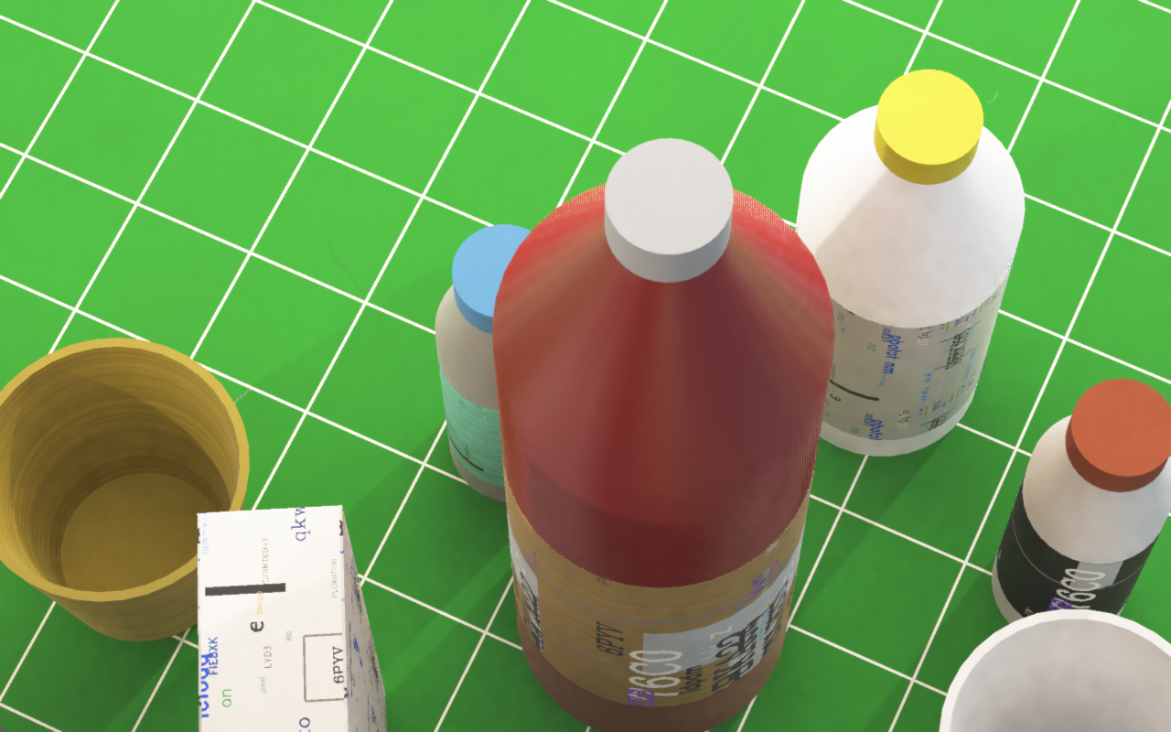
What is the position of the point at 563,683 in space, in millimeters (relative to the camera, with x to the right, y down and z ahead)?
(-7, 99, 974)

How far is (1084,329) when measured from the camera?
1052 mm

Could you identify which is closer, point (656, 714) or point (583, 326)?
point (583, 326)

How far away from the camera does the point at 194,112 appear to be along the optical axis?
3.561 feet

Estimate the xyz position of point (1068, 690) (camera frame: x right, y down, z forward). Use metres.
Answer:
(0.149, 0.100, 0.964)

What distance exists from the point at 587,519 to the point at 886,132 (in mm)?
148

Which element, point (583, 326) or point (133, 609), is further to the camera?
point (133, 609)

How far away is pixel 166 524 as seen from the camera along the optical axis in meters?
1.023

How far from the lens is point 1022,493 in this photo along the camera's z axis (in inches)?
37.06

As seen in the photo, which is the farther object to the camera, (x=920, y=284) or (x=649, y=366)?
(x=920, y=284)

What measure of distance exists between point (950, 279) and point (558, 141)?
0.209 metres

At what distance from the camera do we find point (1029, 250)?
1.063 m

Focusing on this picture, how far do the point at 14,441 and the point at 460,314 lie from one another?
0.502ft

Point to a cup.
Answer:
(116,480)

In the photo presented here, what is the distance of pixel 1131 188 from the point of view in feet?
3.516

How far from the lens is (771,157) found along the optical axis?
107.7cm

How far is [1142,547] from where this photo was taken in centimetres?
93.0

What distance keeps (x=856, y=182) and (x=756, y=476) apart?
143 mm
